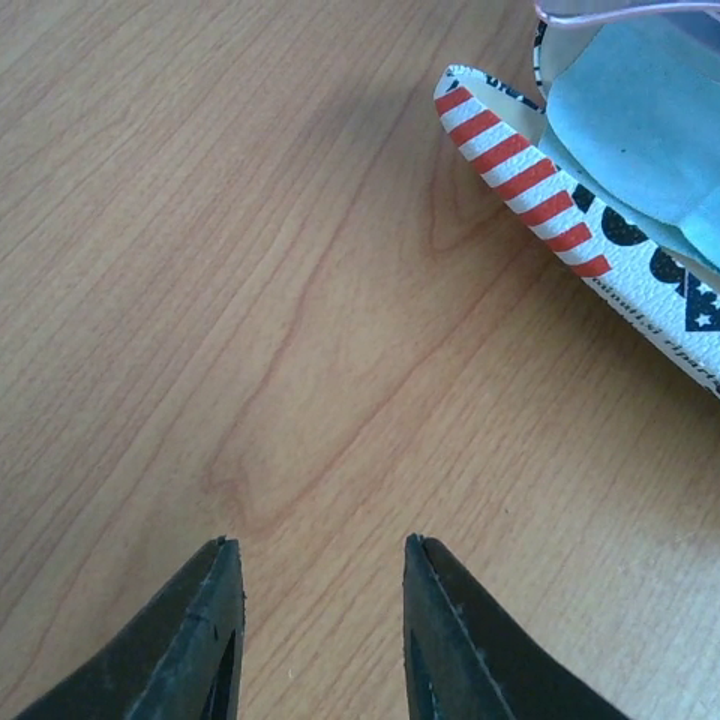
Is the gripper's aim off the light blue cloth seen at (701, 153) by no more than 5 centimeters? Yes or no?
no
